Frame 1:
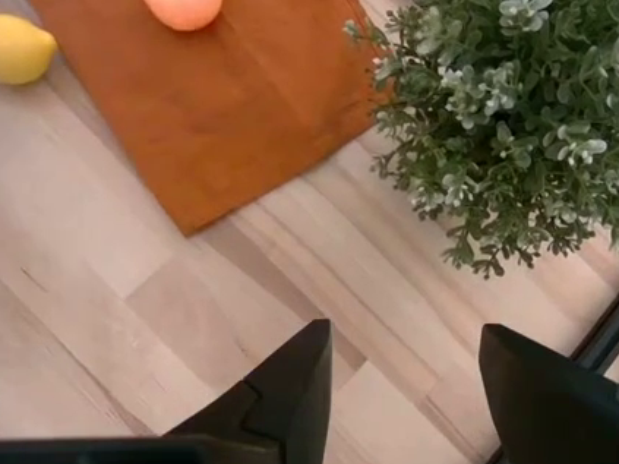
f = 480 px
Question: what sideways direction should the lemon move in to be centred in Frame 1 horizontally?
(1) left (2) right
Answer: 2

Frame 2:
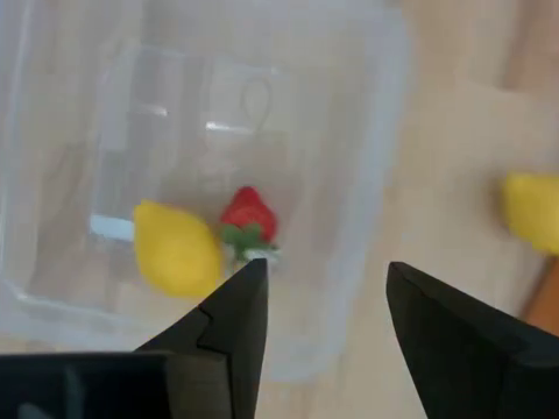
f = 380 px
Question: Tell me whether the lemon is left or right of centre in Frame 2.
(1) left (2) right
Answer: 2

